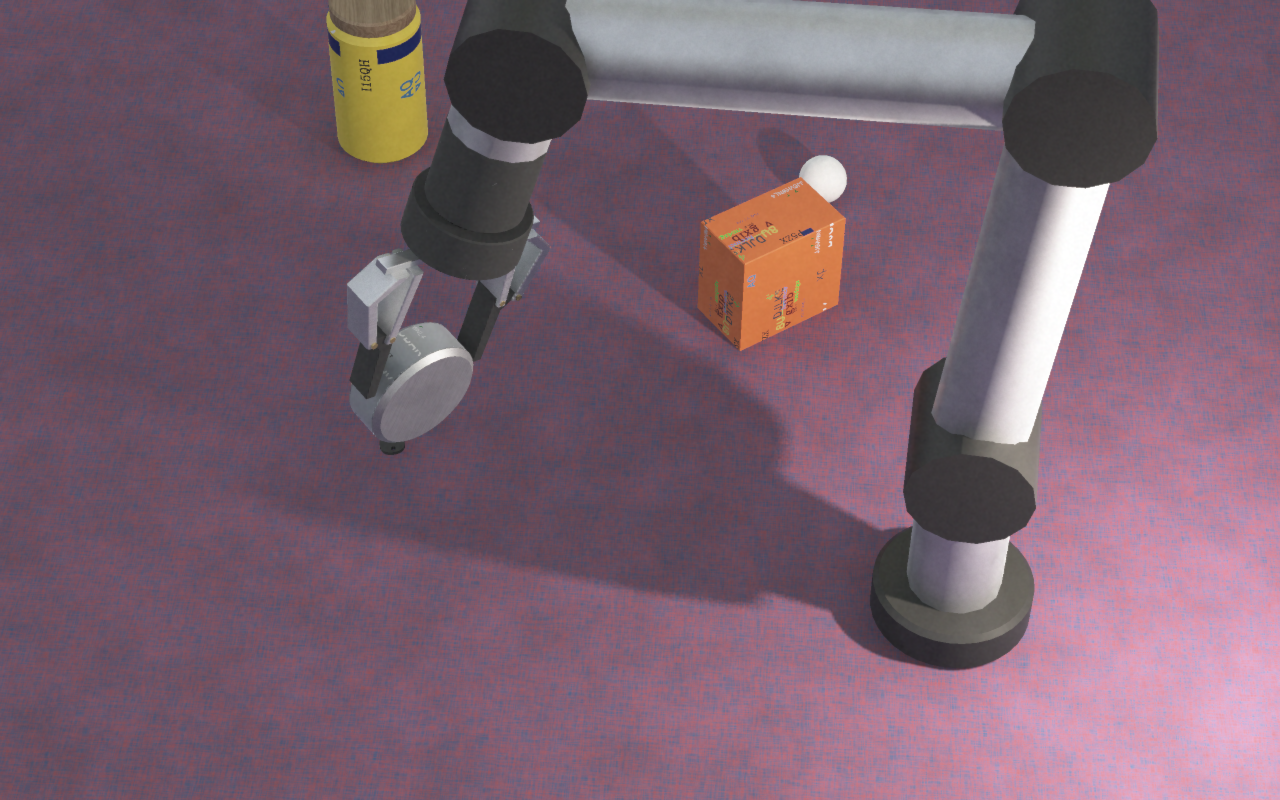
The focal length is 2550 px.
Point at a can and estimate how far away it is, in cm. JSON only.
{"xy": [416, 384], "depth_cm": 170.9}
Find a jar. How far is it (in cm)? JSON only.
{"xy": [378, 78], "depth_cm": 208.2}
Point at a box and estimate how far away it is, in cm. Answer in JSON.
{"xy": [770, 263], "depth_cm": 195.4}
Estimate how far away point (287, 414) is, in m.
1.95
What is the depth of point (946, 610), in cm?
177.6
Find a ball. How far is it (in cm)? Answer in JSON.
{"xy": [825, 176], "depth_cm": 209.6}
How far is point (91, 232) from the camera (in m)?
2.09
